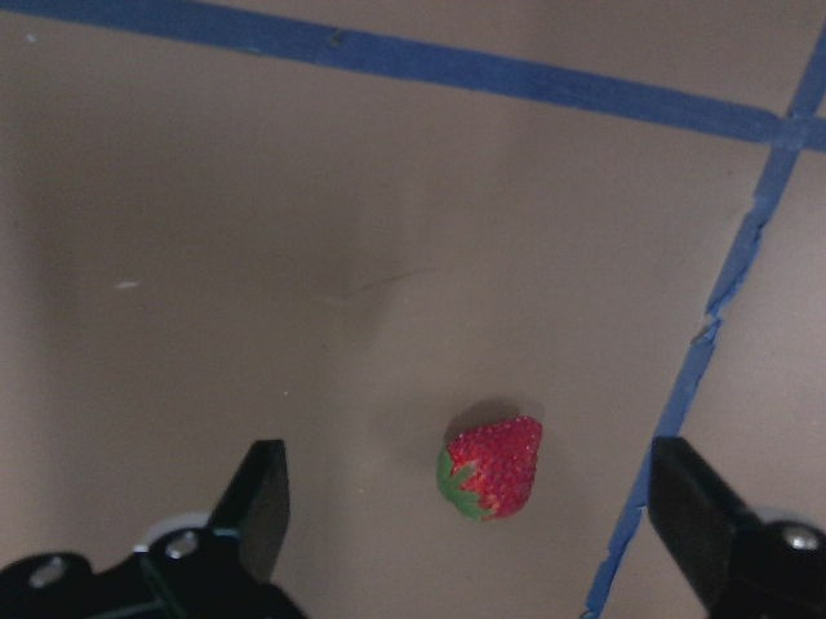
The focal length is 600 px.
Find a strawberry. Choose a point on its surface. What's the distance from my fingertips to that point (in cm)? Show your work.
Where the fingertips would meet: pixel (466, 453), depth: about 15.9 cm
Strawberry: pixel (488, 463), depth: about 18.8 cm
Ahead = object depth - fingertip depth = 18.8 - 15.9 = 2.9 cm
Right of the fingertips: about 0.9 cm
Down from the fingertips: about 1.0 cm
Straight-line distance = sqrt(ahead^2 + right^2 + down^2) = sqrt(2.9^2 + 0.9^2 + 1.0^2) = 3.2 cm
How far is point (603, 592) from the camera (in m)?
0.256
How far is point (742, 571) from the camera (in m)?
0.095
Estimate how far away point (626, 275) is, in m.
0.192
